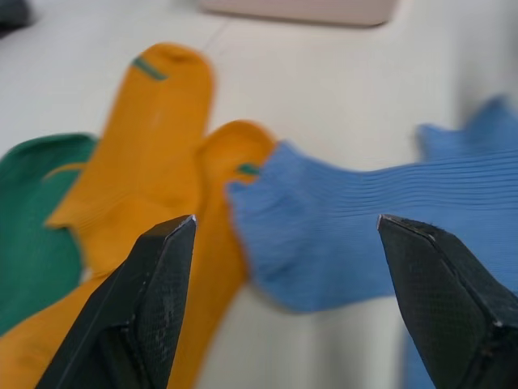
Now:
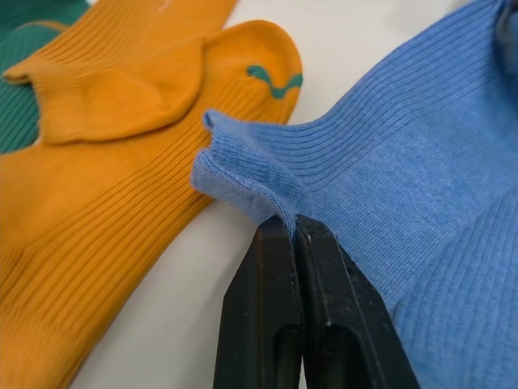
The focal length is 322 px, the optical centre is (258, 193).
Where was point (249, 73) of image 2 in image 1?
[242, 170]
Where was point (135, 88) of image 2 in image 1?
[151, 210]
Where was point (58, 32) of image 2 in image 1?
[78, 171]
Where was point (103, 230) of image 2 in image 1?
hidden
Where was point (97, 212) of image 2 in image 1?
hidden
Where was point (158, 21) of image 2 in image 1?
[153, 138]
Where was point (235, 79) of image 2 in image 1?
[232, 179]
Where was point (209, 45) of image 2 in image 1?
[199, 152]
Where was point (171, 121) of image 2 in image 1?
hidden
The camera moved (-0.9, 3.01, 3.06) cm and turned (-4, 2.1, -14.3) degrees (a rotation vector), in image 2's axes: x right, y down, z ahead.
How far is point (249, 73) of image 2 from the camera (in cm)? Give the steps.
Match in image 1: (242, 170)
Lens distortion: small
Corrected for the turn = (242, 170) rotated by (4, -2.1, 14.3) degrees = (239, 143)
Disparity in y = 143 - 73 = 70 px
Pixels from centre = 143 - 193 = -50 px
Depth = (focal length * move down - pixels from centre * move ahead) / disparity = (322 * 3.01 - (-50) * 3.06) / 70 = (969.22 - (-153)) / 70 = 1122.22 / 70 = 16.0 cm
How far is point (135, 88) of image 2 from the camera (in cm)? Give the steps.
Match in image 1: (151, 210)
Lens distortion: small
Corrected for the turn = (151, 210) rotated by (4, -2.1, 14.3) degrees = (140, 159)
Disparity in y = 159 - 88 = 71 px
Pixels from centre = 159 - 193 = -34 px
Depth = (focal length * move down - pixels from centre * move ahead) / disparity = (322 * 3.01 - (-34) * 3.06) / 71 = (969.22 - (-104.04)) / 71 = 1073.26 / 71 = 15.1 cm
